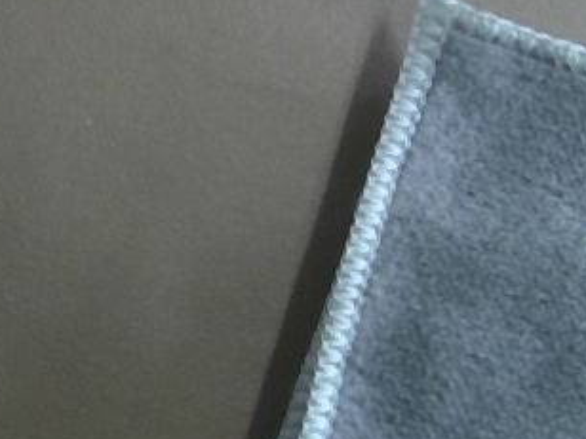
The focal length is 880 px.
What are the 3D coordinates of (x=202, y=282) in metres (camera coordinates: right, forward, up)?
(-0.017, 0.162, -0.011)

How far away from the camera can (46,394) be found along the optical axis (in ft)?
0.507

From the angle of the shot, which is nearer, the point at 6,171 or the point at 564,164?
the point at 6,171

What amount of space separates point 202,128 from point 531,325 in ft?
0.241

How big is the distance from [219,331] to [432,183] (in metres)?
0.049

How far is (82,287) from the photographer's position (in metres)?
0.157

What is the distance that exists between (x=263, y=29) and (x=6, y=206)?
0.057m

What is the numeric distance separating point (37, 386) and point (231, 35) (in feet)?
0.239

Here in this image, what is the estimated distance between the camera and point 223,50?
0.164m

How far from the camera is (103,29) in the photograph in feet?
0.521

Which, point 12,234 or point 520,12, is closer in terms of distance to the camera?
point 12,234

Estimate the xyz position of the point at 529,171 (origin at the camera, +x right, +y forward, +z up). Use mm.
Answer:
(46, 175, 9)

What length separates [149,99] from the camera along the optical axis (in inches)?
6.31

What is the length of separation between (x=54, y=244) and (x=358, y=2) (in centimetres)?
7.3

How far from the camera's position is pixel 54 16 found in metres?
0.157

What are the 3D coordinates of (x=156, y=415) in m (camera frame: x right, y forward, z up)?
(-0.025, 0.159, -0.035)

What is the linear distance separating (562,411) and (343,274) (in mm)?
51

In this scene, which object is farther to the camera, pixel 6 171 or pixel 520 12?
pixel 520 12

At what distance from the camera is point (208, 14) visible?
0.163m

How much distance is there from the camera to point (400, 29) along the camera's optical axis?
172 millimetres

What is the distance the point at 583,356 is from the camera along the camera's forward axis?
6.93 inches
